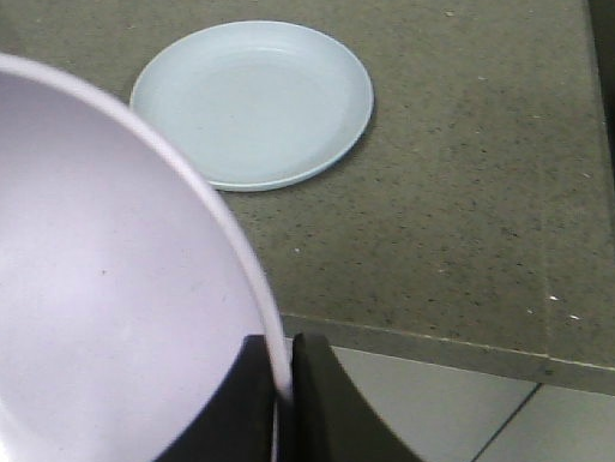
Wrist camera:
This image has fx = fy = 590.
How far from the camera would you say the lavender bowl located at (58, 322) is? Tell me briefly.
Along the camera's viewing axis, the lavender bowl located at (58, 322) is 16.1 centimeters out.
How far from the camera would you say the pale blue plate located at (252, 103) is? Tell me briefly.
Along the camera's viewing axis, the pale blue plate located at (252, 103) is 56.9 centimeters out.
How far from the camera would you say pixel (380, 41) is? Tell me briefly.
Along the camera's viewing axis, pixel (380, 41) is 63.9 centimeters out.
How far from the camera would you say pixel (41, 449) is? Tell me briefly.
Along the camera's viewing axis, pixel (41, 449) is 16.0 centimeters out.
